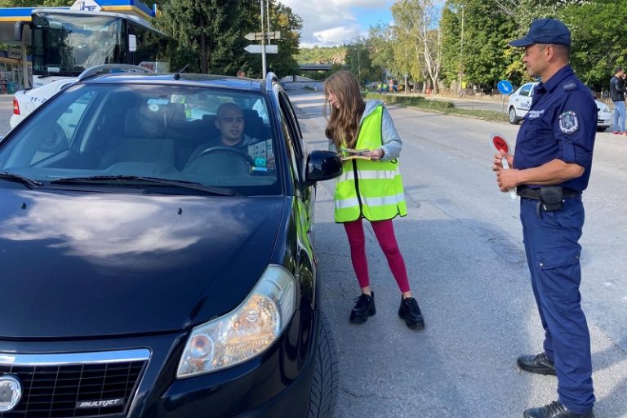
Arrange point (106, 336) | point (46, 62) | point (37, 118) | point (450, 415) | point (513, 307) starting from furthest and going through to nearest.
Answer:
point (46, 62), point (513, 307), point (37, 118), point (450, 415), point (106, 336)

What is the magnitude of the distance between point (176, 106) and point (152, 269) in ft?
5.37

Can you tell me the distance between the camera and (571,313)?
262 centimetres

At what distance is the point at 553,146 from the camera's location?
260 cm

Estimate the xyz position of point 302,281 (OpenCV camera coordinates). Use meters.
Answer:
(-0.05, 0.31, 2.29)

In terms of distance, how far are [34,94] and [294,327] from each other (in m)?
10.2

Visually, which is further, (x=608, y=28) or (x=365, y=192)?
(x=608, y=28)

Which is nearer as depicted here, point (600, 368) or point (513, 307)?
point (600, 368)

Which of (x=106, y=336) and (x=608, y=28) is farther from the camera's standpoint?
(x=608, y=28)

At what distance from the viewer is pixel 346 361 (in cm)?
335

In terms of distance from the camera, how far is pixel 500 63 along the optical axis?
171 ft

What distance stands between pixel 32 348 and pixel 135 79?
7.62 ft

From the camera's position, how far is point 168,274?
2012 millimetres

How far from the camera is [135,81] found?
3562mm

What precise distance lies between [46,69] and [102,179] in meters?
13.1

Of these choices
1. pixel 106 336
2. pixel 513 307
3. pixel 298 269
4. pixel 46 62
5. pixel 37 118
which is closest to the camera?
pixel 106 336

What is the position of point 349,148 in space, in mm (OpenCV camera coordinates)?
(258, -441, 3828)

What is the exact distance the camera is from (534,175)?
103 inches

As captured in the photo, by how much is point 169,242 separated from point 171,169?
0.91 metres

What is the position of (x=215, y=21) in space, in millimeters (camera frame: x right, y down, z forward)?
(-5212, -10009, 28188)

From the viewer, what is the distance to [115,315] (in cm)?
182

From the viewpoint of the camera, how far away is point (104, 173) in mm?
2936

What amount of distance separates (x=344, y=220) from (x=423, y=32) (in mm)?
73944
